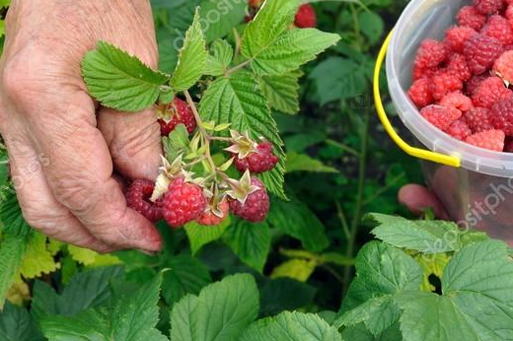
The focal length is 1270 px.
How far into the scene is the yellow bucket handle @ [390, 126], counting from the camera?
0.591 meters.

